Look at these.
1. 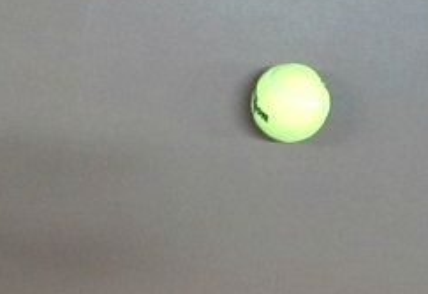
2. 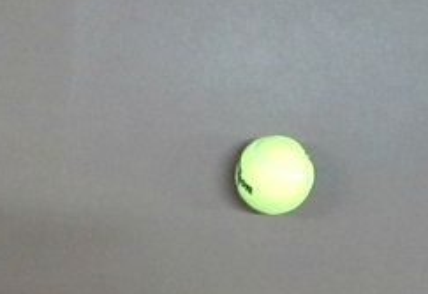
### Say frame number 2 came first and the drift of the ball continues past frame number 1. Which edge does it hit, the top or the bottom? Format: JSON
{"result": "the top"}

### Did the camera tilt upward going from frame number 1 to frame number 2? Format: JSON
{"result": "yes"}

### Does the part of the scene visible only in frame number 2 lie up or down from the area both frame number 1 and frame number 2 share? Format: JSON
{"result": "up"}

